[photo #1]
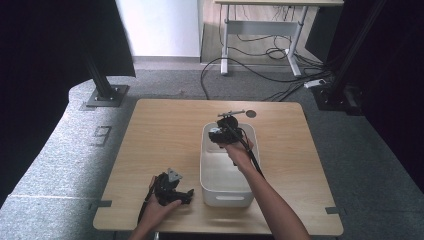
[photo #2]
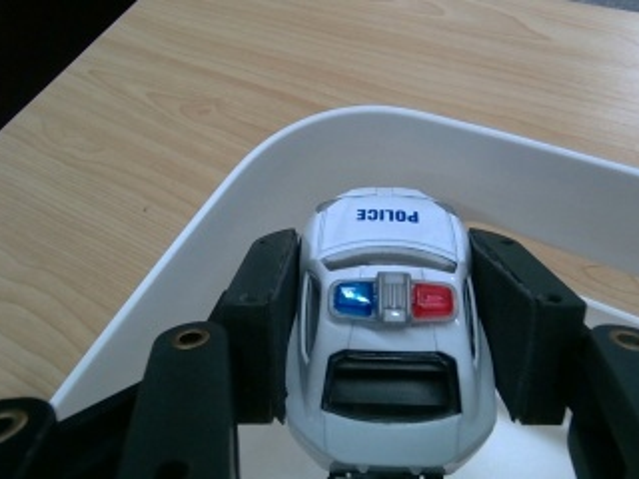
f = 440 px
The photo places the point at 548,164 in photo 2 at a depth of 9.9 cm.
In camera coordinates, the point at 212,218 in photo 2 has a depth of 10.9 cm.
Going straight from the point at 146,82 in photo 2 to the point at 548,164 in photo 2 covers 35.5 cm.
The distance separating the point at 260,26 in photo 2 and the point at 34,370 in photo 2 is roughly 30.8 cm.
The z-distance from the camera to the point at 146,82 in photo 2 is 37.0 cm.
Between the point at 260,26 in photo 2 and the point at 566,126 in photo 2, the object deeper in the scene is the point at 260,26 in photo 2.
